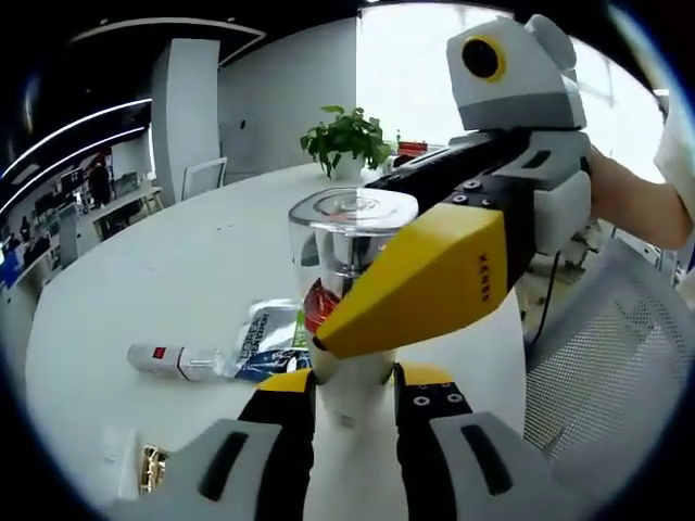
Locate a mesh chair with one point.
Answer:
[619,358]

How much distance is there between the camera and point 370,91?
6.366ft

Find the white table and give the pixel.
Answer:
(152, 271)

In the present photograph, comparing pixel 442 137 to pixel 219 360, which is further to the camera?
pixel 442 137

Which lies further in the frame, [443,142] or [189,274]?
[443,142]

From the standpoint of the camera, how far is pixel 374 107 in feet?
6.63

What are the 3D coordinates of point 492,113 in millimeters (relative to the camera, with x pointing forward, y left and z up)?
(88, -76, 79)

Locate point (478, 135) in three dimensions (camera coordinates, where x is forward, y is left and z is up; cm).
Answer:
(10.5, -7.4, 7.3)

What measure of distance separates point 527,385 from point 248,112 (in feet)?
11.70

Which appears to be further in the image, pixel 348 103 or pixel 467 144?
pixel 348 103

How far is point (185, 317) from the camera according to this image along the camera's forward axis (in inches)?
9.27

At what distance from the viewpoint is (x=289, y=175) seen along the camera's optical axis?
109.8 cm

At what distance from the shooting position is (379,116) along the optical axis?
2053mm

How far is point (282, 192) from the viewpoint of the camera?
30.26 inches

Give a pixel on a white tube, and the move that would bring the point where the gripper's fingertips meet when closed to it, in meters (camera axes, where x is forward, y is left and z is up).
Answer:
(168, 360), offset (0.023, 0.170, -0.044)

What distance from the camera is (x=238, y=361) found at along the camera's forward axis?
0.622 feet

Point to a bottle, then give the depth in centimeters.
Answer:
(348,232), 5.7 centimeters

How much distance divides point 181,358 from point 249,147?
10.940 feet

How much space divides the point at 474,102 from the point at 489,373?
228 millimetres

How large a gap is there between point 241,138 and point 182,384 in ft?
11.34

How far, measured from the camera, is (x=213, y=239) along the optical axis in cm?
44.0

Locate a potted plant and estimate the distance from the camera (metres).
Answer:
[348, 141], 0.820 metres

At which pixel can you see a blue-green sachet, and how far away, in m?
(266, 337), 0.219 m
